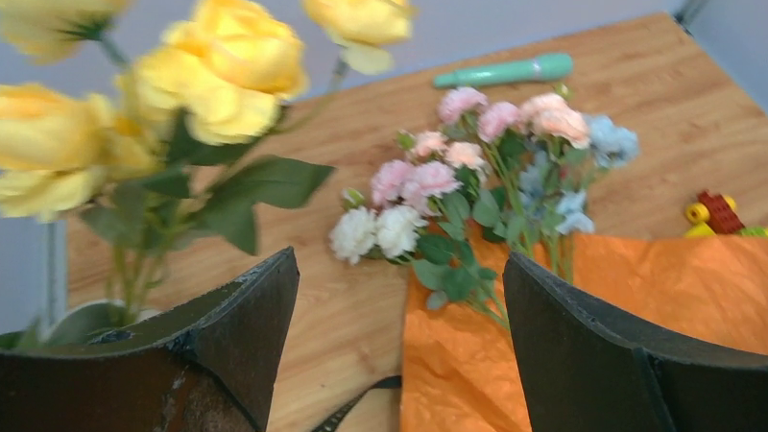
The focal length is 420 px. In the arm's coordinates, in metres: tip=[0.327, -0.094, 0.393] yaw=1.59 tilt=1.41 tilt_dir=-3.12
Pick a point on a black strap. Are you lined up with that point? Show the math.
Black strap: at (392, 382)
Going straight down, the gripper lands at: (392, 386)
Offset right in the picture ~ -0.001 m
Offset up in the picture ~ 0.005 m
Picture right, in the arm's axes = (cos(yaw), sin(yaw)) = (cos(1.59), sin(1.59)) = (-0.019, 1.000)
Picture up, in the arm's axes = (-sin(yaw), cos(yaw)) = (-1.000, -0.019)
Move = offset right * picture right + offset up * picture up = -0.001 * (-0.019, 1.000) + 0.005 * (-1.000, -0.019) = (-0.005, -0.001) m
New position = tip + move = (0.327, -0.094) + (-0.005, -0.001) = (0.322, -0.095) m
Distance to move = sqrt((-0.005)**2 + (-0.001)**2) = 0.005 m
Lined up (within 0.02 m)? 0.005 < 0.02, so yes
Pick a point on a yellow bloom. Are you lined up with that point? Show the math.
Yellow bloom: at (355, 3)
Going straight down, the gripper lands at: (392, 386)
Offset right in the picture ~ -0.022 m
Offset up in the picture ~ 0.109 m
Picture right, in the arm's axes = (cos(yaw), sin(yaw)) = (cos(1.59), sin(1.59)) = (-0.019, 1.000)
Picture up, in the arm's axes = (-sin(yaw), cos(yaw)) = (-1.000, -0.019)
Move = offset right * picture right + offset up * picture up = -0.022 * (-0.019, 1.000) + 0.109 * (-1.000, -0.019) = (-0.109, -0.024) m
New position = tip + move = (0.327, -0.094) + (-0.109, -0.024) = (0.218, -0.118) m
Distance to move = sqrt((-0.109)**2 + (-0.024)**2) = 0.112 m
Lined up (within 0.02 m)? 0.112 >= 0.02, so no
